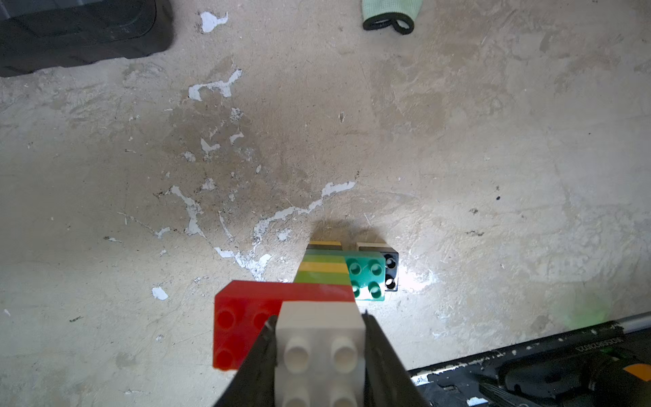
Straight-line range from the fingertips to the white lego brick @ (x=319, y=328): 22 mm.
